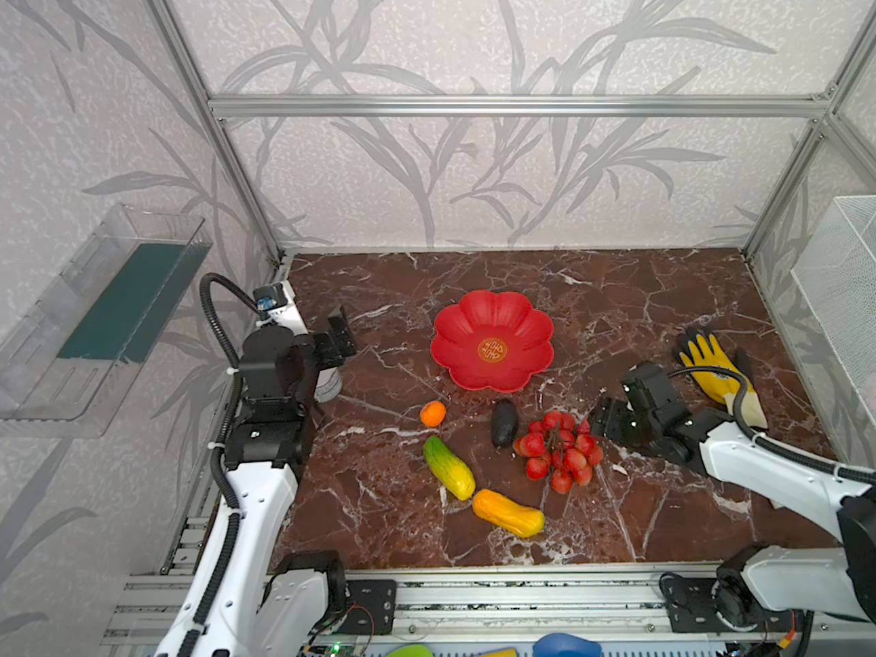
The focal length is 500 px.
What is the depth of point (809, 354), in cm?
107.9
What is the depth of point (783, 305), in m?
1.178
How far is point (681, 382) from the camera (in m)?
1.018
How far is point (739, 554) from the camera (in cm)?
68.2
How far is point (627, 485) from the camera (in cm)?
87.9
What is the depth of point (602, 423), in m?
0.823
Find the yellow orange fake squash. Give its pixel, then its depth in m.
(525, 520), 0.800 m
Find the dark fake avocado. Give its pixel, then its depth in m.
(505, 414), 0.926 m
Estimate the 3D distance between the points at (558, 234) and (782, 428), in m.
0.632
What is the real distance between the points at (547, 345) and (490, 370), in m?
0.125
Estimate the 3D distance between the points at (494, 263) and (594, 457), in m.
0.528
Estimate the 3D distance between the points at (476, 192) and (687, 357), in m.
0.583
